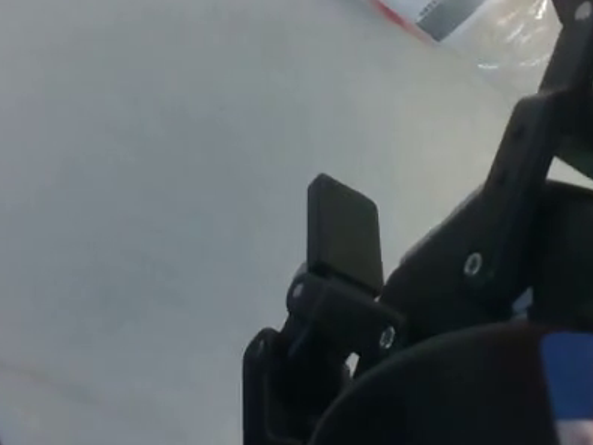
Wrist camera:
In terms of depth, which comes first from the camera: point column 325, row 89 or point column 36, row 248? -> point column 325, row 89
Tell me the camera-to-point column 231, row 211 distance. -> 47.8 centimeters
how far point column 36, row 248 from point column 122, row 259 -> 4.7 centimeters
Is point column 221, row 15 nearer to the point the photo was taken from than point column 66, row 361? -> yes
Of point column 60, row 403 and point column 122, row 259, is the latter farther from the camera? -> no
